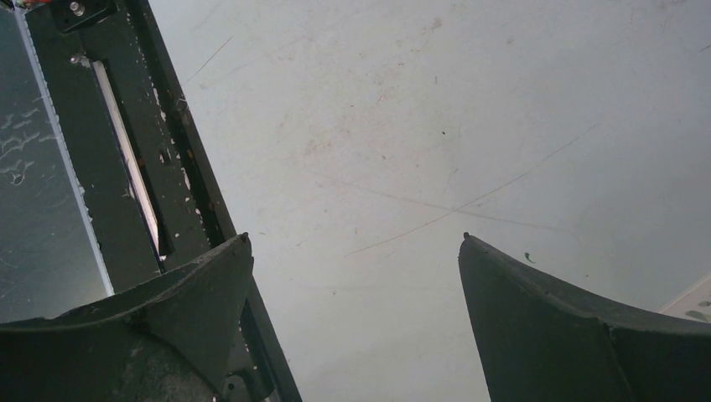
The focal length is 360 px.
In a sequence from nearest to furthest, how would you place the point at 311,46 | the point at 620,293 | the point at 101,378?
the point at 101,378, the point at 620,293, the point at 311,46

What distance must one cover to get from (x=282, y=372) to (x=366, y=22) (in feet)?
1.179

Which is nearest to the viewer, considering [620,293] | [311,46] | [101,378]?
[101,378]

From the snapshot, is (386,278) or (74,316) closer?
(74,316)

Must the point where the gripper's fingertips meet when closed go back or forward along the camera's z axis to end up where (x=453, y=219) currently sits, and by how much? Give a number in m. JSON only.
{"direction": "forward", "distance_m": 0.189}

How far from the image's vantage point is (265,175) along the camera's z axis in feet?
1.203

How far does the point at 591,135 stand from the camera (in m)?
0.325

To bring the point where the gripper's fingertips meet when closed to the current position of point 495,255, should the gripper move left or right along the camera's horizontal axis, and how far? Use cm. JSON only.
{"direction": "right", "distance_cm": 4.6}

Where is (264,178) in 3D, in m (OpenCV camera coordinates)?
(-0.095, -0.023, 0.366)

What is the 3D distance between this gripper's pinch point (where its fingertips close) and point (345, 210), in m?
0.204

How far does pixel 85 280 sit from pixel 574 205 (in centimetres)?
49.9

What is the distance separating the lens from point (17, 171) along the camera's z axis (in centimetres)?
40.1

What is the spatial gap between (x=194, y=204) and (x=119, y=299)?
12.27 inches

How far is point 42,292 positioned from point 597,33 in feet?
2.038

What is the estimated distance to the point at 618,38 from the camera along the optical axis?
32.6 centimetres

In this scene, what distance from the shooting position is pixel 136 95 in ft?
1.276

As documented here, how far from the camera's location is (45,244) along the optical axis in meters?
0.391

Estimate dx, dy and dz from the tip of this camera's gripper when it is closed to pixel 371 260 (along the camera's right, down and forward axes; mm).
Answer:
(14, 40, 198)

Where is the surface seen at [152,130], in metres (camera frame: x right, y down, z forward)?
(-0.221, -0.076, 0.384)

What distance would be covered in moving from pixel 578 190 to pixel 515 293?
0.280 meters

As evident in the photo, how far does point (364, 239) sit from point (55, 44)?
40.8cm

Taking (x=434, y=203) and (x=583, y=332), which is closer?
(x=583, y=332)

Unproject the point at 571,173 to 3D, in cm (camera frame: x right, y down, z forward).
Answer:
(19.3, -2.5, 32.6)

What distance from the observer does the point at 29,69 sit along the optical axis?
0.405m

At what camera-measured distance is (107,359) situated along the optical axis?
6.2cm

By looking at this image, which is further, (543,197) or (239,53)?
(239,53)

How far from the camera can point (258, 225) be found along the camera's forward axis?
365 millimetres
